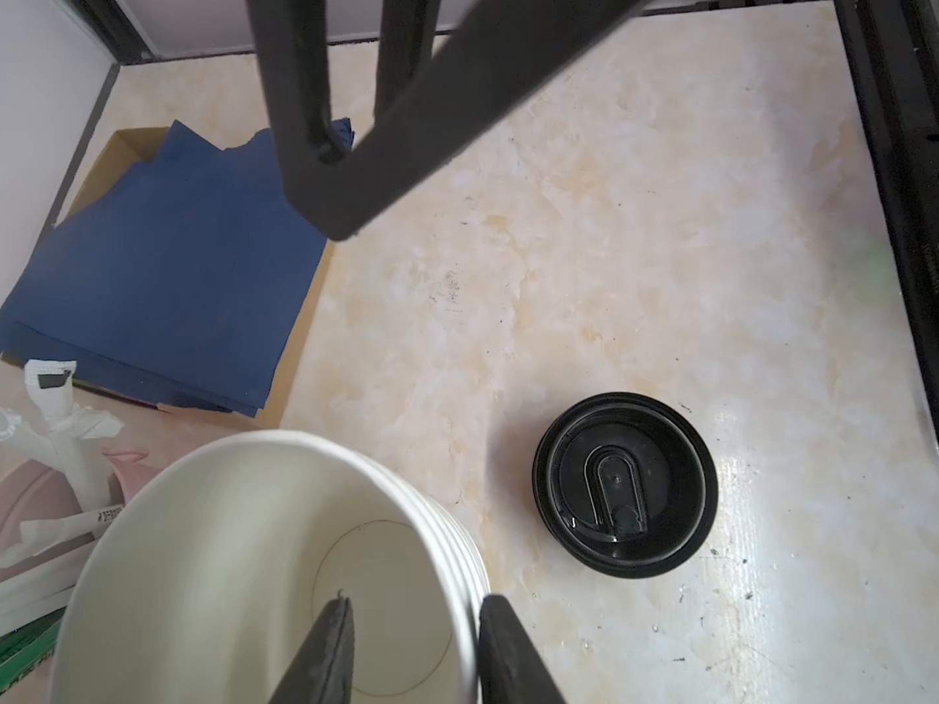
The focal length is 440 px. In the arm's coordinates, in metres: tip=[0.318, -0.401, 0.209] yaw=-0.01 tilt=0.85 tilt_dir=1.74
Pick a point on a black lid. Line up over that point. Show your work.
Black lid: pixel (622, 466)
Going straight down, the gripper lands at: (475, 582)
Gap right in the picture ≈ 0.089 m
Gap up in the picture ≈ 0.060 m
Picture right, in the arm's axes = (cos(yaw), sin(yaw)) = (cos(-0.01), sin(-0.01)) = (1.000, -0.010)
Picture up, in the arm's axes = (-sin(yaw), cos(yaw)) = (0.010, 1.000)
Move = gap right × picture right + gap up × picture up = 0.089 × (1.000, -0.010) + 0.060 × (0.010, 1.000) = (0.090, 0.059) m
Target = tip + move = (0.318, -0.401) + (0.090, 0.059) = (0.408, -0.342) m
Distance to move = √(0.090² + 0.059²) = 0.108 m
Lined up before moving (within 0.02 m)? 0.108 ≥ 0.02, so no
